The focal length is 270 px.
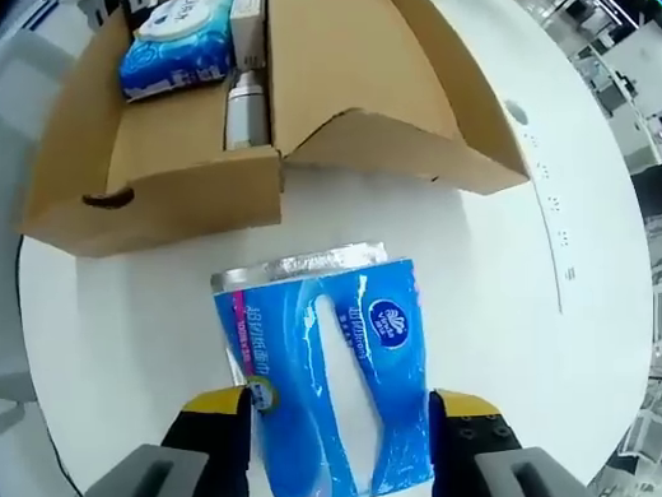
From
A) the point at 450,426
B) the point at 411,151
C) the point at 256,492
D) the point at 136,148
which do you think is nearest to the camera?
the point at 450,426

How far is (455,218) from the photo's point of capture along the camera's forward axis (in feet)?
0.657

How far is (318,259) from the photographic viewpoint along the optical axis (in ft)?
0.573

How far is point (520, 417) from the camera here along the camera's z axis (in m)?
0.177

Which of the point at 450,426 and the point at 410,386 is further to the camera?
the point at 410,386

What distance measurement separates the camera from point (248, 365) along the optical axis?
0.325 ft

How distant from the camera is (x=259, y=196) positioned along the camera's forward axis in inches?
4.74

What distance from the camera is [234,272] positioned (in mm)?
164

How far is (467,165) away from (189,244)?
171mm

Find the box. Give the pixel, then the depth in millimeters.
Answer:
(159, 203), 101 millimeters

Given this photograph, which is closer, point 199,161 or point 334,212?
point 199,161

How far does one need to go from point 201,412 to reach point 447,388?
0.574 ft

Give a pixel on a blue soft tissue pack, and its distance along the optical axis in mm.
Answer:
(325, 381), 100 mm

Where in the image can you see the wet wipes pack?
(178, 37)

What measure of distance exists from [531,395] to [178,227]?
33.3 centimetres

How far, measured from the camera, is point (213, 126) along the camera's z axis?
181 millimetres

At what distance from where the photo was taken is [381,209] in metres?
0.190

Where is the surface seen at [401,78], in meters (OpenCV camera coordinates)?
(0.048, -0.119, 0.154)

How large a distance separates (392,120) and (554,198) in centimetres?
30.3

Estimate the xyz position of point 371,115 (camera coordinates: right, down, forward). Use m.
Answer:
(0.010, -0.035, 0.064)
